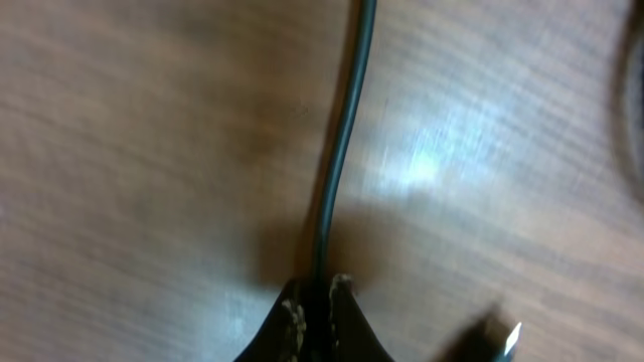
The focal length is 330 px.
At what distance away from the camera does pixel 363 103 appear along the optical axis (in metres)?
0.09

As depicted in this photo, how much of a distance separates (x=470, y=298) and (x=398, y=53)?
73 mm

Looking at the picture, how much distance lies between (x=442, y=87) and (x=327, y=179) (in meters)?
0.04

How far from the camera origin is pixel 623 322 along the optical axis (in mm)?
98

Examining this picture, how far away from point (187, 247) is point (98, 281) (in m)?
0.03

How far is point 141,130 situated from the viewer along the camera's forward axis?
0.09 meters

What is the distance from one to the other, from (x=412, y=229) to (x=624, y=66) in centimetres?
6.8

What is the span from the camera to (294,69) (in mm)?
85

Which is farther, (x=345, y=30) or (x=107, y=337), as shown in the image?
(x=107, y=337)

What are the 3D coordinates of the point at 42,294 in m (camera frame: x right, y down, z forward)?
(-0.087, 0.035, 0.101)

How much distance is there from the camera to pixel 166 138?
0.09 meters

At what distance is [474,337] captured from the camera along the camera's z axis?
9.9cm

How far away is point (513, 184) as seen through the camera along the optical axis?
0.293 feet

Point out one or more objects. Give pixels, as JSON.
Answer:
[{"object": "thin black cable", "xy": [342, 131]}]

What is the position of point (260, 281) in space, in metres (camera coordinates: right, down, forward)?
(-0.019, 0.030, 0.097)

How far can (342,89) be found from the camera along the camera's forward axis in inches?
3.36
